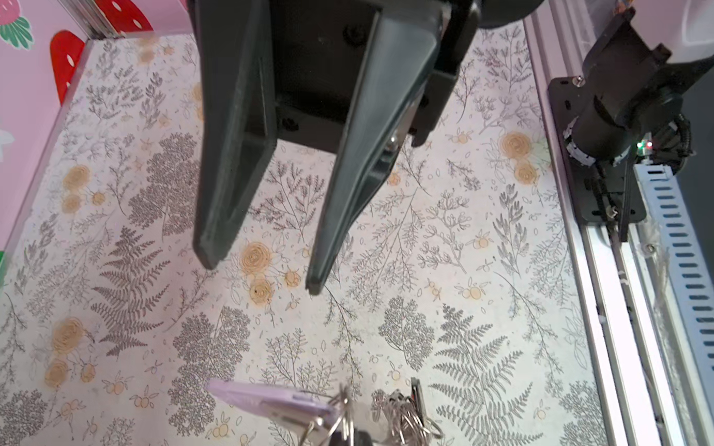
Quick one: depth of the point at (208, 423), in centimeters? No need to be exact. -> roughly 35 centimeters
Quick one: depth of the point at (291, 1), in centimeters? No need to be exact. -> roughly 11 centimeters
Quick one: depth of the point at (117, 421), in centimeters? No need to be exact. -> roughly 36 centimeters
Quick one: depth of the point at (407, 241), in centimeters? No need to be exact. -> roughly 42 centimeters
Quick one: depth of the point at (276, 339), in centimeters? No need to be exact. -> roughly 38 centimeters
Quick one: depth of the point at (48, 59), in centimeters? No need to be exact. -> roughly 57 centimeters
